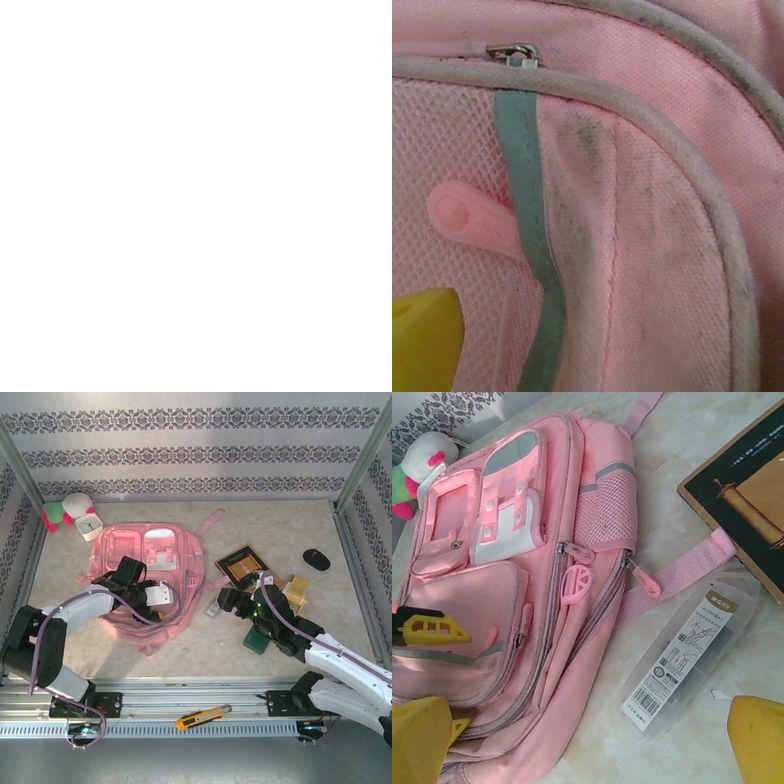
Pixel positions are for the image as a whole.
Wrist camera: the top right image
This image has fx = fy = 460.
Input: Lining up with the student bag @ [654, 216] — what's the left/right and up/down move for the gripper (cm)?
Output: 0.5 centimetres right, then 2.0 centimetres up.
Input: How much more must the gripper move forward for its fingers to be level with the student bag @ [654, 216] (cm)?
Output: 0.7 centimetres.
